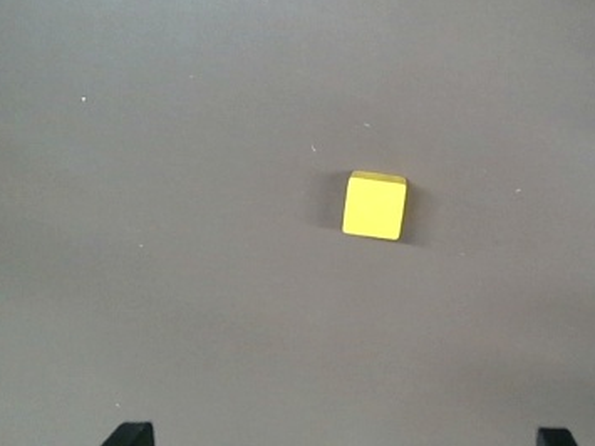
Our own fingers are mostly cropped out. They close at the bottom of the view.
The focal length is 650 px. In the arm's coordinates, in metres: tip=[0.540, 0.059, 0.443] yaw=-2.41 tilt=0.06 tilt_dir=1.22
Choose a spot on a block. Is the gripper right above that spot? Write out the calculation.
Block: at (374, 207)
Spot straight below the gripper: (403, 209)
Gap right in the image ≈ -0.026 m
Gap up in the image ≈ 0.001 m
Image right, in the arm's axes = (cos(yaw), sin(yaw)) = (cos(-2.41), sin(-2.41)) = (-0.744, -0.668)
Image up, in the arm's axes = (-sin(yaw), cos(yaw)) = (0.668, -0.744)
Move = gap right × image right + gap up × image up = -0.026 × (-0.744, -0.668) + 0.001 × (0.668, -0.744) = (0.020, 0.017) m
New position = tip + move = (0.540, 0.059) + (0.020, 0.017) = (0.560, 0.076) m
Length of the move = √(0.020² + 0.017²) = 0.026 m
Lined up (within 0.02 m)? 0.026 ≥ 0.02, so no
